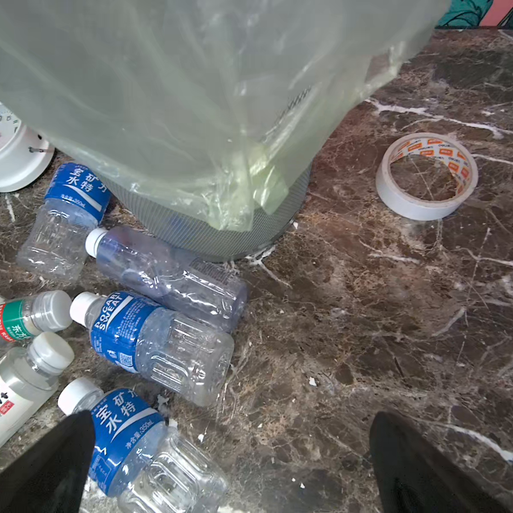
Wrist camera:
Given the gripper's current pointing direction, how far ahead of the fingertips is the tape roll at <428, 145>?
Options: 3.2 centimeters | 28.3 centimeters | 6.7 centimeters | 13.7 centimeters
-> 28.3 centimeters
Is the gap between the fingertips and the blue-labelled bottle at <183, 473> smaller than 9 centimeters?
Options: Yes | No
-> No
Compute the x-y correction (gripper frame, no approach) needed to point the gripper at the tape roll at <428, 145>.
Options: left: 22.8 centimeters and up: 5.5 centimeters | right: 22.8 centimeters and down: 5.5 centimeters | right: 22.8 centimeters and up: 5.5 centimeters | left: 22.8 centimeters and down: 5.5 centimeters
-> right: 22.8 centimeters and up: 5.5 centimeters
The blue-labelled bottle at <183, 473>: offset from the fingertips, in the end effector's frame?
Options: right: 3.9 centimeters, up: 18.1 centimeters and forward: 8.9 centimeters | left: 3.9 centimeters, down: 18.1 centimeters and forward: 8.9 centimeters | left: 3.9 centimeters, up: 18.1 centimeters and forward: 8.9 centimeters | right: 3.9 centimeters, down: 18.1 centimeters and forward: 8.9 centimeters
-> left: 3.9 centimeters, down: 18.1 centimeters and forward: 8.9 centimeters
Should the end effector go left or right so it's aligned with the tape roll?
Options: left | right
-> right
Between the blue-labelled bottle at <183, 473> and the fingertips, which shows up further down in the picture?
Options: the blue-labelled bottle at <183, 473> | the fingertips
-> the blue-labelled bottle at <183, 473>
